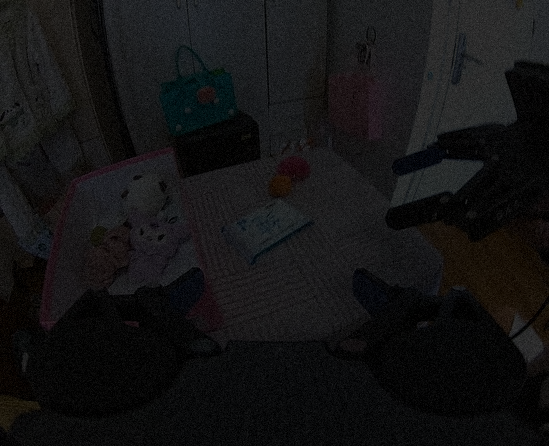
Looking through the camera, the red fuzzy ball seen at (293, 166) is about 50 centimeters away.
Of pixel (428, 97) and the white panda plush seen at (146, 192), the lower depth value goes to the white panda plush seen at (146, 192).
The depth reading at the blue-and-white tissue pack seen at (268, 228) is 41 centimeters.
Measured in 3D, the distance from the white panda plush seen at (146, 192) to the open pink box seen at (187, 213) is 13 centimeters.
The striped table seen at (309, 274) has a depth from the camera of 36 centimeters.
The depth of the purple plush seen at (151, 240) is 34 centimeters.
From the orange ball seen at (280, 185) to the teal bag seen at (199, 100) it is 65 centimeters.
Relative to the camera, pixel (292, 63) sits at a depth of 115 centimeters.
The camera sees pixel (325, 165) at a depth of 57 centimeters.
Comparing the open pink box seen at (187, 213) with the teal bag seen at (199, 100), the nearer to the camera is the open pink box.
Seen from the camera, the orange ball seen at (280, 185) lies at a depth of 47 centimeters.
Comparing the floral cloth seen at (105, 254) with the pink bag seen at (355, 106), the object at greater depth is the pink bag.
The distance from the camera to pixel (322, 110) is 141 centimeters.
